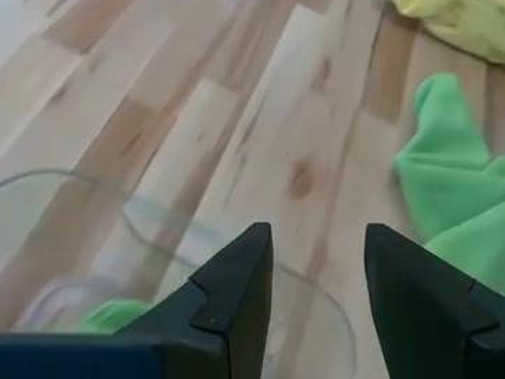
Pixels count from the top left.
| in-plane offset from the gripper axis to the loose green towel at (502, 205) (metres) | 0.156 to the right, 0.087 down |
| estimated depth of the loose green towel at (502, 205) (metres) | 0.341 |
